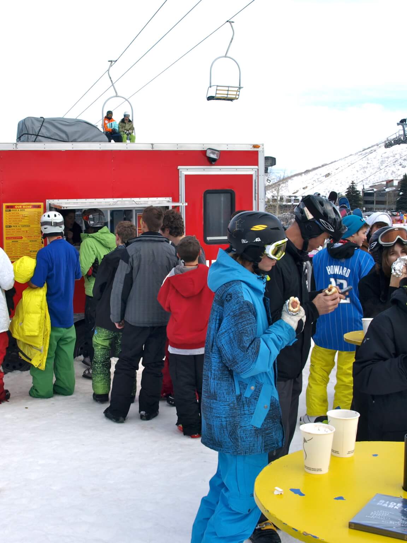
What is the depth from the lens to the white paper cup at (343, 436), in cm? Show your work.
Edges: (343, 409), (343, 457)
Real size across the view ~ 19.9 cm
Size in pixels = 457 - 409 = 48 px
Focal length ~ 610 px
Depth = focal length * real size / size in pixels = 610 * 19.9 / 48 = 252.9 cm
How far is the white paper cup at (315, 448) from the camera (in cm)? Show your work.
Edges: (317, 422), (317, 474)
Real size across the view ~ 20.0 cm
Size in pixels = 474 - 422 = 52 px
Depth = focal length * real size / size in pixels = 610 * 20.0 / 52 = 234.6 cm
